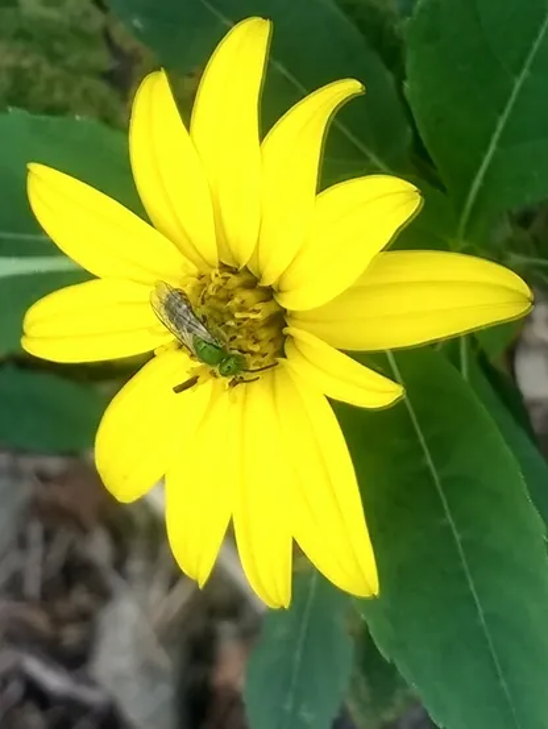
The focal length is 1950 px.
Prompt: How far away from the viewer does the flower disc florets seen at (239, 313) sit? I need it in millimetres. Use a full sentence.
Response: Seen from the camera, the flower disc florets seen at (239, 313) lies at a depth of 198 millimetres.

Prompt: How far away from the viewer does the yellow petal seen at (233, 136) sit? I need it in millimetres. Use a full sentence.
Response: Seen from the camera, the yellow petal seen at (233, 136) lies at a depth of 191 millimetres.

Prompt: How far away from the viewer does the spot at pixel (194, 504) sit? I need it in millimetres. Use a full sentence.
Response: Seen from the camera, the spot at pixel (194, 504) lies at a depth of 203 millimetres.

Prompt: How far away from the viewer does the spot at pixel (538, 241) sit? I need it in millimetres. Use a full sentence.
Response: Seen from the camera, the spot at pixel (538, 241) lies at a depth of 264 millimetres.

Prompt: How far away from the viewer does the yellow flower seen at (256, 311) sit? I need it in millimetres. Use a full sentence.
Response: Seen from the camera, the yellow flower seen at (256, 311) lies at a depth of 199 millimetres.

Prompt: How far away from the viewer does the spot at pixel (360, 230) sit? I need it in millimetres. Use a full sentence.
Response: Seen from the camera, the spot at pixel (360, 230) lies at a depth of 182 millimetres.

